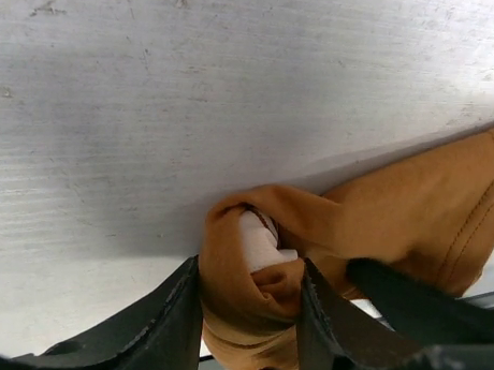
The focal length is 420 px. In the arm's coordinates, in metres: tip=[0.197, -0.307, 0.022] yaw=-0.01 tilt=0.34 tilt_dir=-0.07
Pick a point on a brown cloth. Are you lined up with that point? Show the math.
Brown cloth: at (432, 213)
Where the gripper would land: (252, 264)
Error right in the image ≈ 0.069 m
Error up in the image ≈ 0.006 m
Image right, in the arm's axes = (cos(yaw), sin(yaw)) = (cos(-0.01), sin(-0.01)) = (1.000, -0.010)
Image up, in the arm's axes = (-sin(yaw), cos(yaw)) = (0.010, 1.000)
Move = error right × image right + error up × image up = 0.069 × (1.000, -0.010) + 0.006 × (0.010, 1.000) = (0.069, 0.005) m
Goal = tip + move = (0.197, -0.307) + (0.069, 0.005) = (0.266, -0.302) m
Length of the move = √(0.069² + 0.005²) = 0.069 m
Lined up (within 0.02 m)? 0.069 ≥ 0.02, so no
